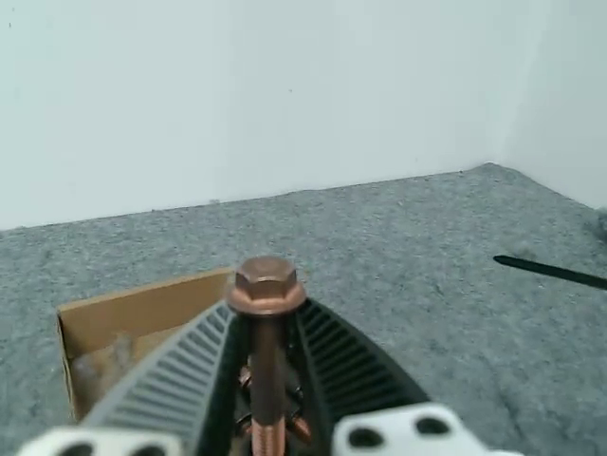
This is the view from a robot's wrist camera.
### What distance is the bolt located at (x=267, y=285) from the camera at in cm? Roughly is fine. Use a full sentence.
The range from the camera to the bolt located at (x=267, y=285) is 11 centimetres.

### What distance is the spot at (x=88, y=23) from the camera at in cm? Roughly is fine. Use a full sentence.
The range from the camera to the spot at (x=88, y=23) is 36 centimetres.

### What distance is the spot at (x=174, y=46) from the camera at in cm? Roughly is fine. Use a full sentence.
The range from the camera to the spot at (x=174, y=46) is 39 centimetres.

### What distance is the spot at (x=174, y=25) from the camera at in cm? Roughly is fine. Use a full sentence.
The range from the camera to the spot at (x=174, y=25) is 39 centimetres.

### What distance is the spot at (x=49, y=332) from the camera at in cm? Roughly is fine. Use a full sentence.
The range from the camera to the spot at (x=49, y=332) is 30 centimetres.

### What distance is the spot at (x=55, y=50) from the camera at in cm? Roughly is fine. Use a full sentence.
The range from the camera to the spot at (x=55, y=50) is 35 centimetres.

### Guess how far the spot at (x=500, y=46) is from the lens. In cm, please. Roughly is fine. Use a full sentence.
The photo places the spot at (x=500, y=46) at a depth of 58 centimetres.

### What is the distance between the camera and the spot at (x=323, y=391) in cm? Roughly is fine. Use a full sentence.
In camera coordinates, the spot at (x=323, y=391) has a depth of 8 centimetres.

